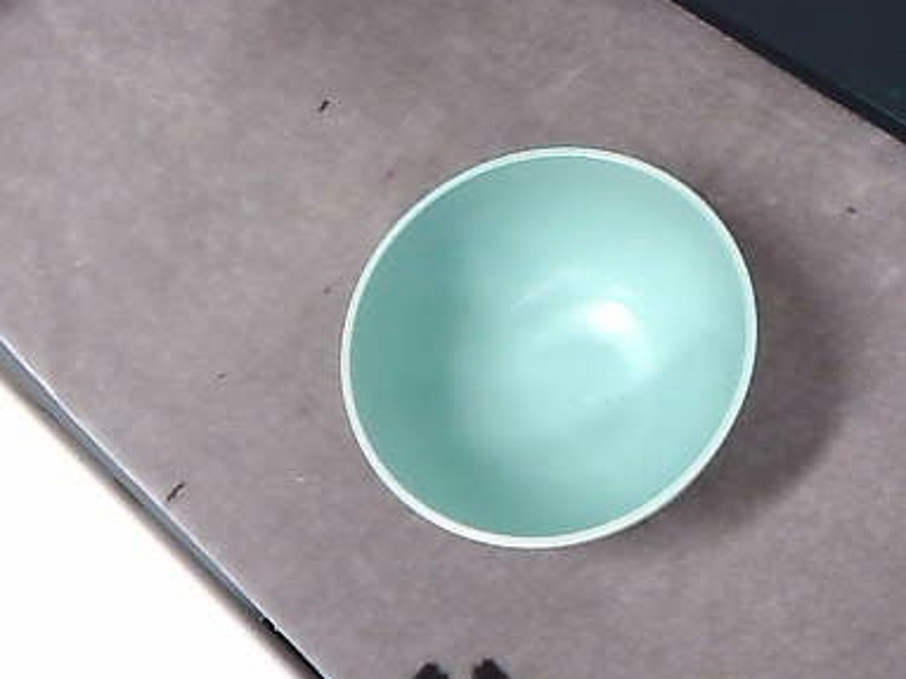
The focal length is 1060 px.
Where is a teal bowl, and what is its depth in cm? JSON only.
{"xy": [547, 346], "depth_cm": 36.2}
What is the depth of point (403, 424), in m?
0.339
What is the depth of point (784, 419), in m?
0.334
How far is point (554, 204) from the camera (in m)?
0.340
